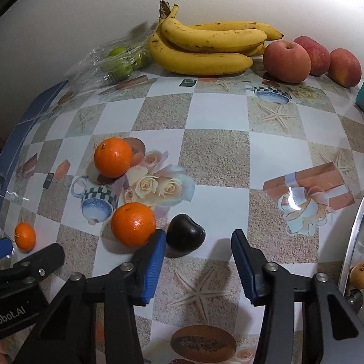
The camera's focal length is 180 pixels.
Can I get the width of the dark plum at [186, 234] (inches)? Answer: approximately 1.1 inches
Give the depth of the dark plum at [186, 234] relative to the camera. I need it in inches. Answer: approximately 4.6 inches
